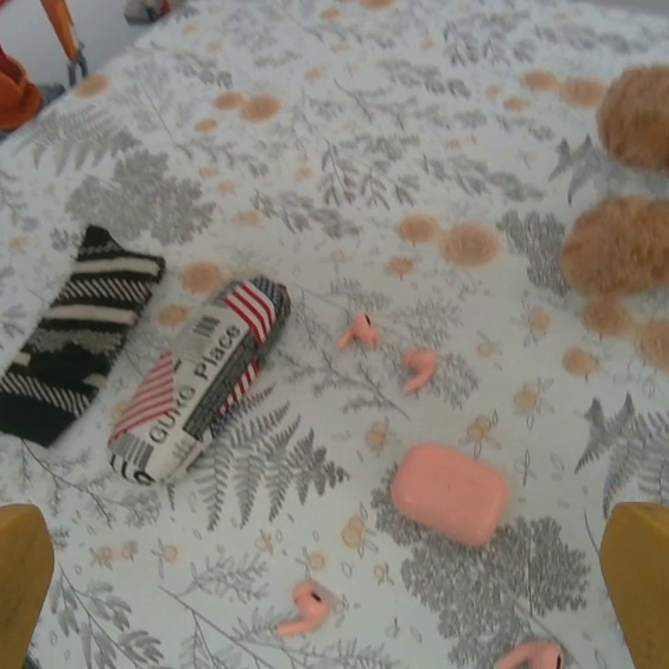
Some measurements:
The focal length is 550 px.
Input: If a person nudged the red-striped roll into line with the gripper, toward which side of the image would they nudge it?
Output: right
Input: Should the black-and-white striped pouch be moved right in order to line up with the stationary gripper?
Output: yep
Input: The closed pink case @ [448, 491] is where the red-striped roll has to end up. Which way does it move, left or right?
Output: right
